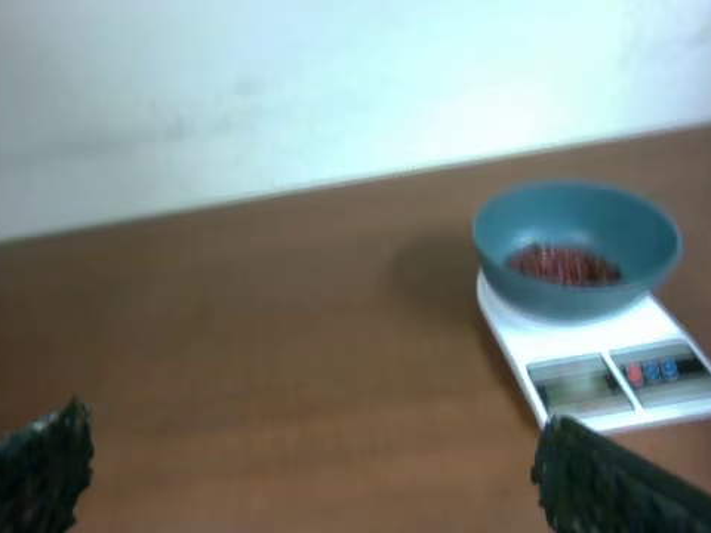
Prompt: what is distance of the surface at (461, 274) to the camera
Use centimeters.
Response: Roughly 56.3 centimeters.

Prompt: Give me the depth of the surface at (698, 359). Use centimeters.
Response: About 42.2 centimeters from the camera.

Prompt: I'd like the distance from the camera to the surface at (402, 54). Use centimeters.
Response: The depth is 66.3 centimeters.

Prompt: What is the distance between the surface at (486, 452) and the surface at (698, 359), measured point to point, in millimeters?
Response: Close to 200 millimeters.

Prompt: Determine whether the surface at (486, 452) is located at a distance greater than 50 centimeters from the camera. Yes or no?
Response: no

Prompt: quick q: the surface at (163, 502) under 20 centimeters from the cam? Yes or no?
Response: no

